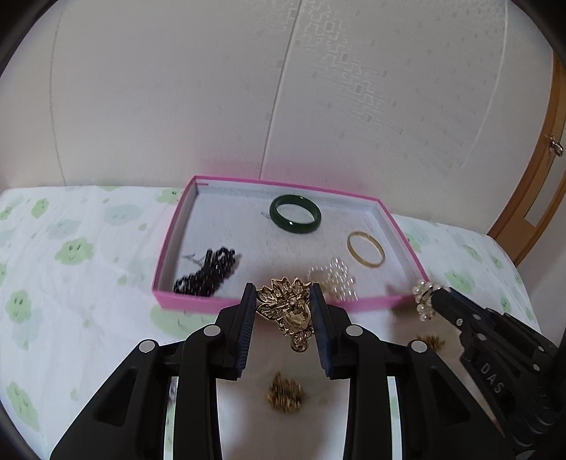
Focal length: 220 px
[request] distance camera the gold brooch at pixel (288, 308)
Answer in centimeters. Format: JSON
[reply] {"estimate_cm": 13}
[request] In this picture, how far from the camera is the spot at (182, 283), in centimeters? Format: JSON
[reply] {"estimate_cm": 18}
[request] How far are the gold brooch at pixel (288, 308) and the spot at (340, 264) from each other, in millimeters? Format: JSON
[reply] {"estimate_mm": 141}
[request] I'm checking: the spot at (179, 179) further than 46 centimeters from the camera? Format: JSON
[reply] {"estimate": false}
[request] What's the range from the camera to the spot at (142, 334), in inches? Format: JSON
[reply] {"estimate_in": 6}
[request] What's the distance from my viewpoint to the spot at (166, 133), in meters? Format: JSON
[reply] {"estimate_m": 0.25}
